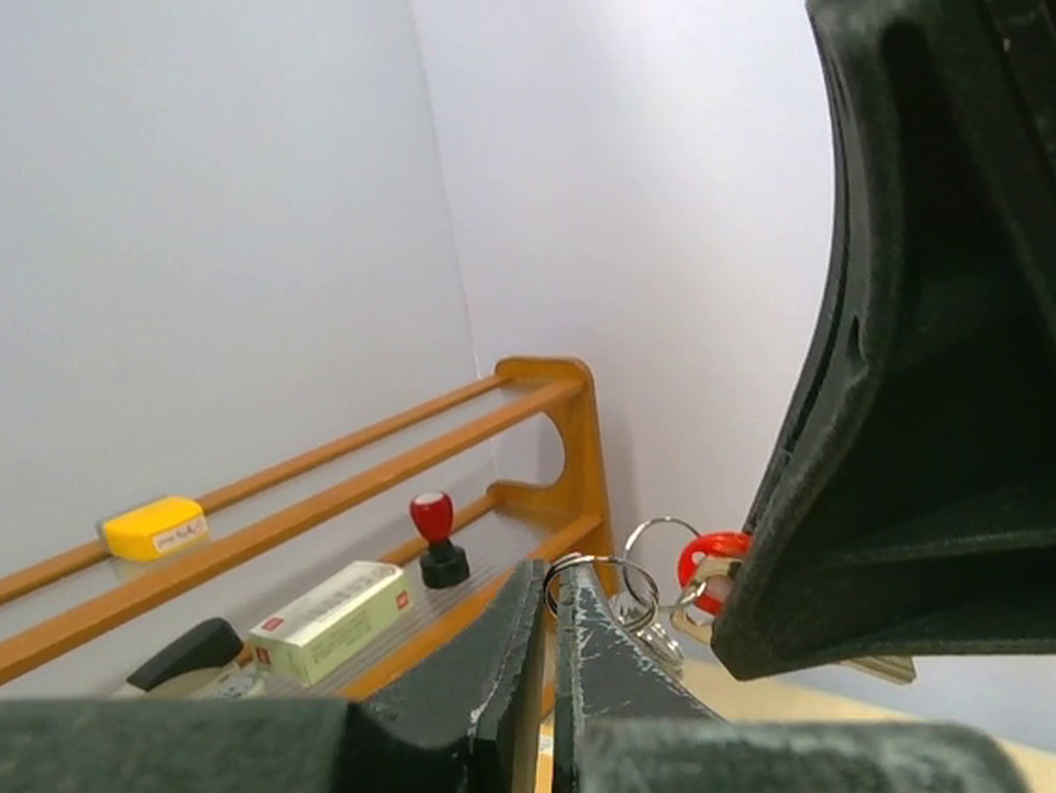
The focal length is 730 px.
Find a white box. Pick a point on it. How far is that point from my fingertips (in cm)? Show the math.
Where the fingertips would meet: at (554, 578), depth: about 14.8 cm
White box: at (299, 644), depth: about 49.3 cm
Ahead = object depth - fingertip depth = 49.3 - 14.8 = 34.5 cm
Right of the fingertips: about -19.3 cm
Down from the fingertips: about 10.4 cm
Total distance = sqrt(ahead^2 + right^2 + down^2) = sqrt(34.5^2 + (-19.3)^2 + 10.4^2) = 40.9 cm
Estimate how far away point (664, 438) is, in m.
0.721
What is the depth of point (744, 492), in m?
0.690
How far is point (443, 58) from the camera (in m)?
0.711
